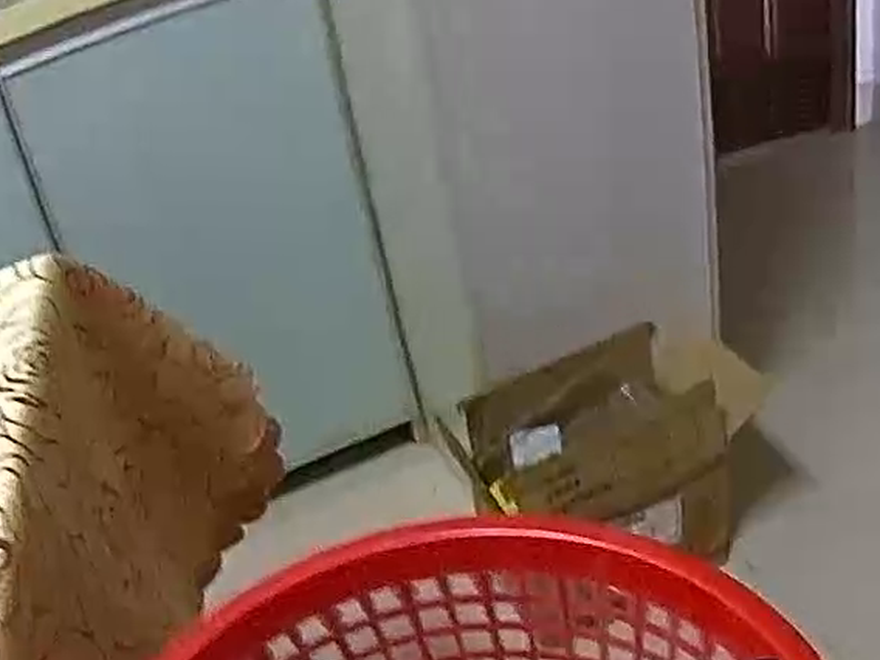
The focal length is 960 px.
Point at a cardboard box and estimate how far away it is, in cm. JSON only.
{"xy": [623, 428], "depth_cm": 101.7}
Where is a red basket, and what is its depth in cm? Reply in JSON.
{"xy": [477, 631], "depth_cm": 30.8}
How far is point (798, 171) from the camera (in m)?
2.010
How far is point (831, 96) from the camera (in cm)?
215.2
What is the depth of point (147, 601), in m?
0.444
